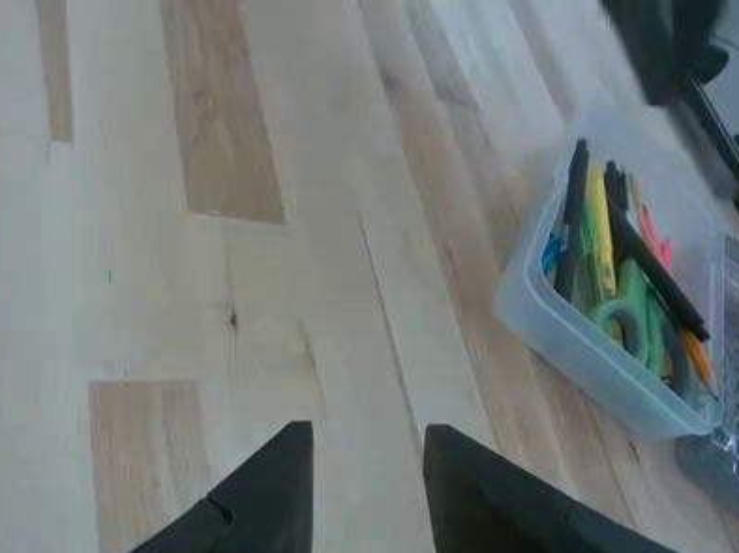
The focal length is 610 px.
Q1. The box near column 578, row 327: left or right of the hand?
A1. Right, as far as I can tell.

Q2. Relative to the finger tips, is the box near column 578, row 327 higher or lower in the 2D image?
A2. The box near column 578, row 327 is higher in the 2D image.

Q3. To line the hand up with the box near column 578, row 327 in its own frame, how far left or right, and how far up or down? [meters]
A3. It's 0.12 meters right and 0.04 meters down.

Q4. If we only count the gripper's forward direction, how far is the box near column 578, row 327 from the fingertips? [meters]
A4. It's 0.18 meters.

